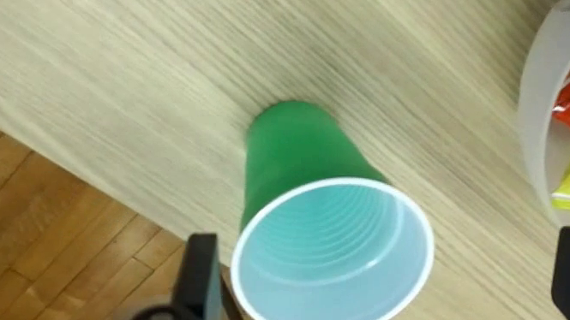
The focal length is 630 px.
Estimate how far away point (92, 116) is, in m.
0.357
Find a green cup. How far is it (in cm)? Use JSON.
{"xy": [334, 252], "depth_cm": 34.1}
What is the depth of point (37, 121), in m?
0.355
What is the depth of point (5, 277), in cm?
131.0
